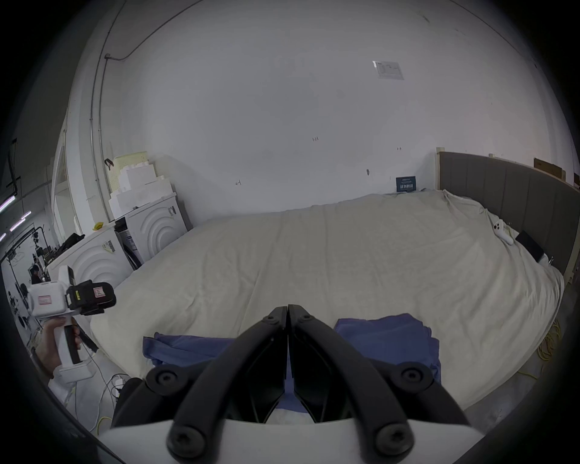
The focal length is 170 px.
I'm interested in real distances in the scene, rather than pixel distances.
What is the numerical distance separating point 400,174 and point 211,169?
1.503 metres

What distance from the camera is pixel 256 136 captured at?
3.700 feet

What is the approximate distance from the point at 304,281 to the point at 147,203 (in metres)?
1.330

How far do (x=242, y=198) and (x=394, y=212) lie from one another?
3.596 ft

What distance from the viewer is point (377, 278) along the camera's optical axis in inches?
16.87

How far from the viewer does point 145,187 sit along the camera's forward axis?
1.009m

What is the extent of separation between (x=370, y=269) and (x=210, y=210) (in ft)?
4.569

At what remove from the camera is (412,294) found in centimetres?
33.9

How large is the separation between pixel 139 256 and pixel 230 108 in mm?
1279

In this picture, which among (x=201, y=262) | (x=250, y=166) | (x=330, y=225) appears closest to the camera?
(x=201, y=262)

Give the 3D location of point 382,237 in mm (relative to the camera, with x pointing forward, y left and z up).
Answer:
(599, -352, -21)

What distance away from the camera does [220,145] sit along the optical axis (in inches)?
46.62

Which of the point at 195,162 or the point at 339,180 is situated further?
the point at 195,162

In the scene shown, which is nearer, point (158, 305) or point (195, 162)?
point (158, 305)

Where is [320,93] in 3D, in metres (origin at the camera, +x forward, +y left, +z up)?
(0.932, -0.210, 0.972)

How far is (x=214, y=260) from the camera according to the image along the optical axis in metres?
0.706

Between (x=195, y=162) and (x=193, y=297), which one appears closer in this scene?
(x=193, y=297)

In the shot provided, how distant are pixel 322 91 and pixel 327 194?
2.514 feet

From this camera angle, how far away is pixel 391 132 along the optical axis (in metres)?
0.963

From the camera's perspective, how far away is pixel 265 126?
1.089 m

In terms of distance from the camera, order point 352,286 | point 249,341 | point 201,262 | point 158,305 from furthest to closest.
point 201,262, point 158,305, point 352,286, point 249,341

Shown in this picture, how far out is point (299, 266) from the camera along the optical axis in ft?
1.837

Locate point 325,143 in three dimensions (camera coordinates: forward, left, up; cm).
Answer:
(108.4, -24.4, 62.5)
